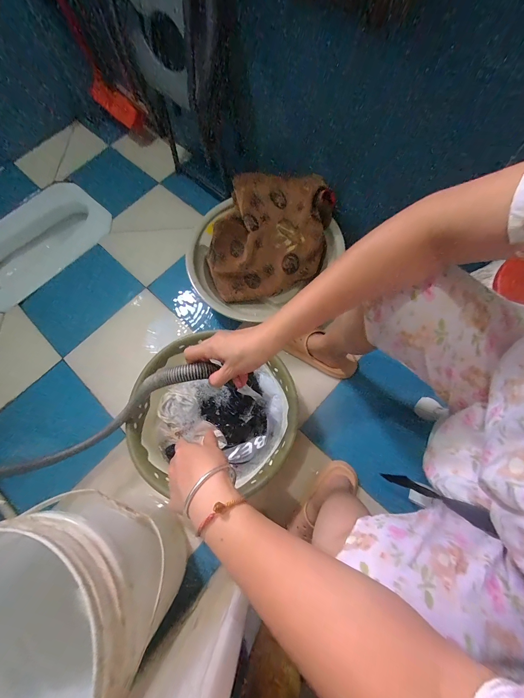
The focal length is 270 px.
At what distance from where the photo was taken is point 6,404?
2.675 ft

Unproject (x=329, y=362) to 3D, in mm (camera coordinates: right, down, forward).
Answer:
(184, 37, 730)

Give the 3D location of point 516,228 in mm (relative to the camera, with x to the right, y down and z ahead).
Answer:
(192, -91, 202)

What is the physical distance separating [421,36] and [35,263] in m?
1.340

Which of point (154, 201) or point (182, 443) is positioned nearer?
point (182, 443)

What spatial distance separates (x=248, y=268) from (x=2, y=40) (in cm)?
118.3

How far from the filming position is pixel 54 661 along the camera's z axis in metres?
0.435

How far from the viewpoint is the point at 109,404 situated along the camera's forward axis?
0.791m

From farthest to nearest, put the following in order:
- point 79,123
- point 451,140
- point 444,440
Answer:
point 79,123
point 451,140
point 444,440

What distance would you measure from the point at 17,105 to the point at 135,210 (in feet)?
2.107

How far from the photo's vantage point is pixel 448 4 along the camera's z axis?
30.6 cm

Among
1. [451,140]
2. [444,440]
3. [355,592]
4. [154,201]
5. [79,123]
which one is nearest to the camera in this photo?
[355,592]

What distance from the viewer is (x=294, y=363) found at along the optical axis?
2.439 ft

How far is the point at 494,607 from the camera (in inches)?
9.69

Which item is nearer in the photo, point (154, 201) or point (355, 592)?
point (355, 592)

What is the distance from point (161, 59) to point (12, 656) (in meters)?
1.270

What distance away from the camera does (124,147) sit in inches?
47.96

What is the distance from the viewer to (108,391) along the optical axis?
2.626ft

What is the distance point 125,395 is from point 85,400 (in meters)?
0.236

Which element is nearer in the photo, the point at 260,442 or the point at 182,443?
the point at 182,443

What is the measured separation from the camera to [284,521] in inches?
24.23

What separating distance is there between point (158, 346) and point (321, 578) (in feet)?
2.694

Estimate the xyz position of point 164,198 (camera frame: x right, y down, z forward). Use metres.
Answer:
(-0.360, -0.554, 0.987)
